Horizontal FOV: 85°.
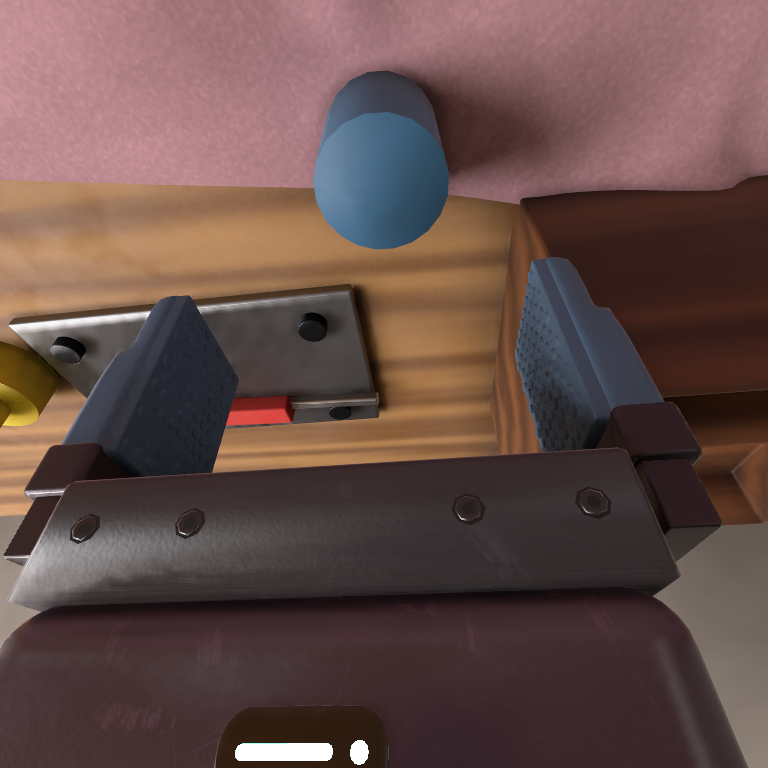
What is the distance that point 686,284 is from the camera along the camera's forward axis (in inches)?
5.86

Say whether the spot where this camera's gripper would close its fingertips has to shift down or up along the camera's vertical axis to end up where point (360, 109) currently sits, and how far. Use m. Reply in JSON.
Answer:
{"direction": "up", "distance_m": 0.075}

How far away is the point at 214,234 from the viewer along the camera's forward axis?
22.5 cm

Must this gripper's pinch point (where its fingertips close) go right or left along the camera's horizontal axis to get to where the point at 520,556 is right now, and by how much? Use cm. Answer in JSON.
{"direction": "right", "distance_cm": 2.4}

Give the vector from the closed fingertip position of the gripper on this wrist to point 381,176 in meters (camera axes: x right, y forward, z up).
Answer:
(0.005, 0.017, 0.055)

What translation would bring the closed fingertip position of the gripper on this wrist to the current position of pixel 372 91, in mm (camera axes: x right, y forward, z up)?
(2, 21, 88)

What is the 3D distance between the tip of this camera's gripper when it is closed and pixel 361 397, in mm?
180

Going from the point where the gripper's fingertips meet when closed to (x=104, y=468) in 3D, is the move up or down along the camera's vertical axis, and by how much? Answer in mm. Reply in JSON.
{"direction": "down", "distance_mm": 35}

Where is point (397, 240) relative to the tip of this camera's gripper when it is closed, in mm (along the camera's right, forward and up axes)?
(11, 39, 40)

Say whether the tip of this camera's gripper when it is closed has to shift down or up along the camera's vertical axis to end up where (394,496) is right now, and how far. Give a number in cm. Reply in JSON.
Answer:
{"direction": "down", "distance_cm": 3.5}

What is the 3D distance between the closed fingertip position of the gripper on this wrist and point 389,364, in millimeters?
174

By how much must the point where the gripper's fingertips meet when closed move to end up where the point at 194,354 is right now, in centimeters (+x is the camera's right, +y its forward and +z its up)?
(-4.8, -1.0, -0.9)

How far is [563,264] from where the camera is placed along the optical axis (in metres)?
0.107

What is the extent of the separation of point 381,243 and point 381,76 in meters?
0.063

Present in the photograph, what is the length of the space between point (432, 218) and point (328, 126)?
0.050 metres

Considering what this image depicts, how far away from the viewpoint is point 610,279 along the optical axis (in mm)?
155

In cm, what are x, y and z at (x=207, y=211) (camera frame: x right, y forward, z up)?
(-9.0, 21.5, 8.8)

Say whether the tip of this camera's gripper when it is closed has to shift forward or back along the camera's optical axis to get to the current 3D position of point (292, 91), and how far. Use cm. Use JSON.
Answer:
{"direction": "forward", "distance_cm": 4.4}

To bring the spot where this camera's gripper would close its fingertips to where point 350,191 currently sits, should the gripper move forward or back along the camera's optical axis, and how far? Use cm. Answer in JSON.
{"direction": "forward", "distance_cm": 2.1}

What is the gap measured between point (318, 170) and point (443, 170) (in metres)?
0.045
